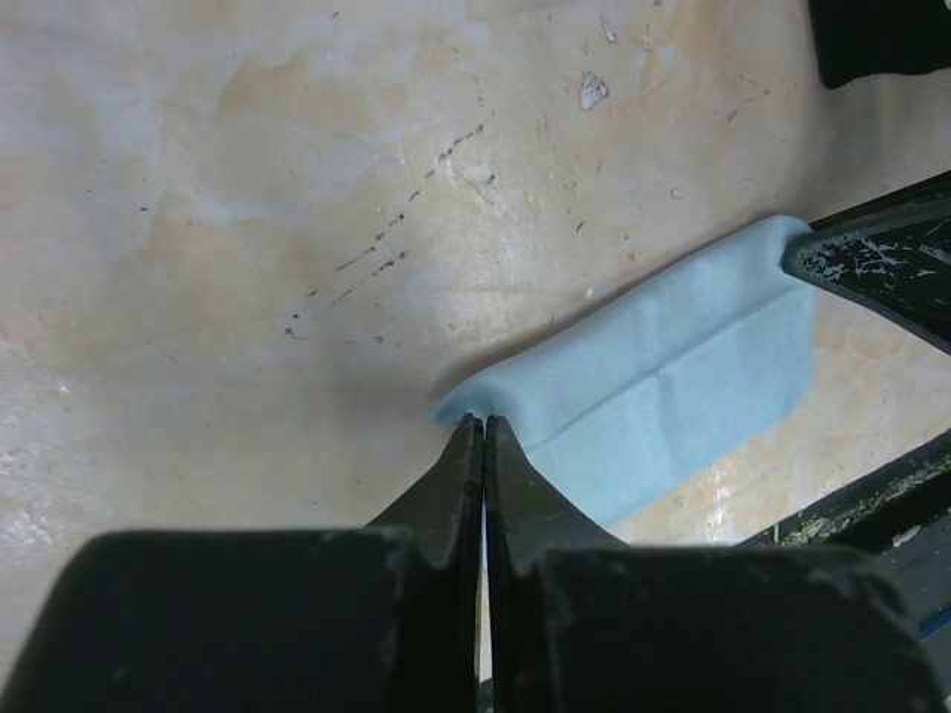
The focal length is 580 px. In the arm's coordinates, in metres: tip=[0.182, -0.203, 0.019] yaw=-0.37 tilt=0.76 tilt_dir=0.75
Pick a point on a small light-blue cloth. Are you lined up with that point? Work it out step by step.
Small light-blue cloth: pixel (694, 363)
Spot straight below the gripper: (473, 420)
Gap right in the image ≈ 0.074 m
Gap up in the image ≈ 0.009 m
Image right, in the arm's axes = (cos(yaw), sin(yaw)) = (cos(-0.37), sin(-0.37)) = (0.932, -0.362)
Image up, in the arm's axes = (-sin(yaw), cos(yaw)) = (0.362, 0.932)
Move = gap right × image right + gap up × image up = 0.074 × (0.932, -0.362) + 0.009 × (0.362, 0.932) = (0.072, -0.018) m
Target = tip + move = (0.182, -0.203) + (0.072, -0.018) = (0.254, -0.221) m
Length of the move = √(0.072² + (-0.018)²) = 0.074 m
Lined up (within 0.02 m)? 0.074 ≥ 0.02, so no
